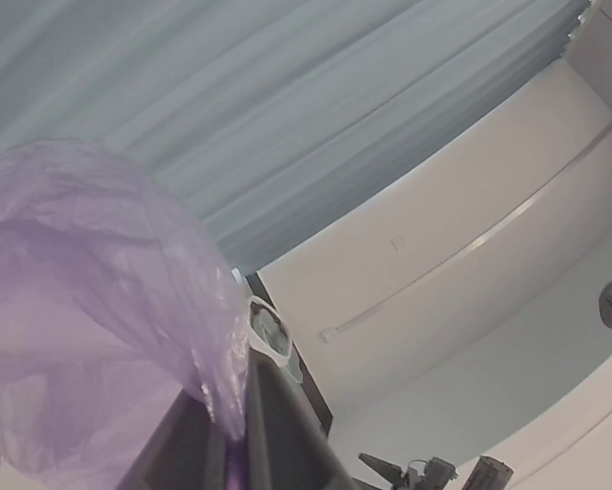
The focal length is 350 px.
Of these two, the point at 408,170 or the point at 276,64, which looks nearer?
the point at 276,64

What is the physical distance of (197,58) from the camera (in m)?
0.571

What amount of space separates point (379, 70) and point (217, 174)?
1.892 ft

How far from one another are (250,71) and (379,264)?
159.4 centimetres

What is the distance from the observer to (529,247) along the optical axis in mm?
2036

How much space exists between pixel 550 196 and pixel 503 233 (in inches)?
16.34

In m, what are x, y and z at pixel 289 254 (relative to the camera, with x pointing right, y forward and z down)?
(-0.097, 2.144, 0.056)

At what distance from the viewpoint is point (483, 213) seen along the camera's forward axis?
6.811 ft

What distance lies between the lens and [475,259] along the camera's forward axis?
2.068 m

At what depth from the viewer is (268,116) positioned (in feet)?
2.869

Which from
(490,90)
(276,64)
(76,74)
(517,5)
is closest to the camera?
(76,74)

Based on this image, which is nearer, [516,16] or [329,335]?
[516,16]

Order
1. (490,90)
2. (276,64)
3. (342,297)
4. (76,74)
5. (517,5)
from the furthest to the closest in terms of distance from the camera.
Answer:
(342,297)
(490,90)
(517,5)
(276,64)
(76,74)

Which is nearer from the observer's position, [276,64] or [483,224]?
[276,64]

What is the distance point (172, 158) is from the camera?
790 millimetres

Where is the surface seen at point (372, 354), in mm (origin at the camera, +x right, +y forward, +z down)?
(401, 2079, 645)

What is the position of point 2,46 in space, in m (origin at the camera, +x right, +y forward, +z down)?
(-0.458, 0.343, -0.292)

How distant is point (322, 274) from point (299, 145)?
45.55 inches

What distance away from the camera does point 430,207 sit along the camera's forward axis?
209.9 cm

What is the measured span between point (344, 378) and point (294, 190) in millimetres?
1278

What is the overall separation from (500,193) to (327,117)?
5.090ft

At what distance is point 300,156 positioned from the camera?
1148 millimetres

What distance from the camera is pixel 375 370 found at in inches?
81.44
